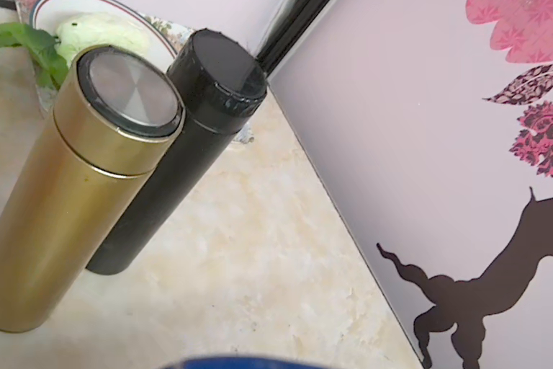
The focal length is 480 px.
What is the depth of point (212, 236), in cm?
55.5
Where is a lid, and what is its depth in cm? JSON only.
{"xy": [215, 73], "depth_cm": 30.6}
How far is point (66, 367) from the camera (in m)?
0.376
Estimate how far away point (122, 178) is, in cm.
25.8
